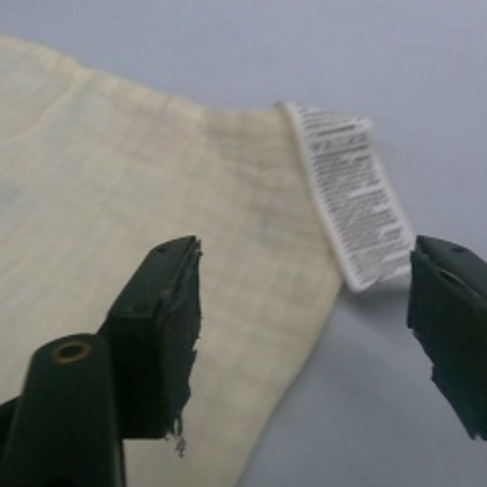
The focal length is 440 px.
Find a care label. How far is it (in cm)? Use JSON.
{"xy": [356, 197], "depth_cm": 17.0}
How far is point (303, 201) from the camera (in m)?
0.170
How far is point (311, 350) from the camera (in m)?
0.142
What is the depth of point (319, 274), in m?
0.155
